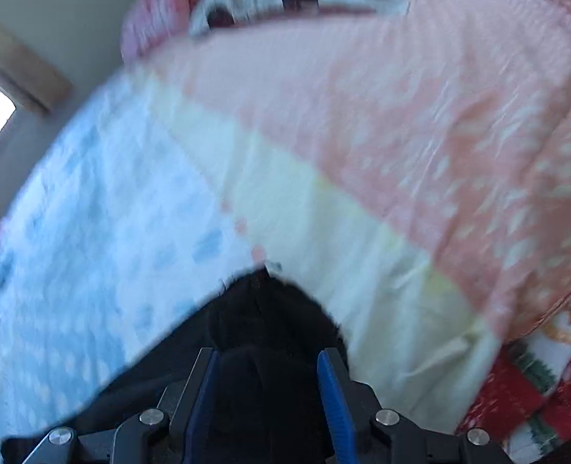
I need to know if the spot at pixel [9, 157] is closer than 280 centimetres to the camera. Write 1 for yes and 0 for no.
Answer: 1
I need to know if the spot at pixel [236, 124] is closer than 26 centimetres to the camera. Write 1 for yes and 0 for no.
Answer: 0
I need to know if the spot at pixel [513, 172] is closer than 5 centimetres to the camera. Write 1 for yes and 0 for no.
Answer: 0
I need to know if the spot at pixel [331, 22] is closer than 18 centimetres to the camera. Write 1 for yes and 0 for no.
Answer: 0
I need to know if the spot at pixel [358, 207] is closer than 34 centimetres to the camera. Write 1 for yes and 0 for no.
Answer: 1
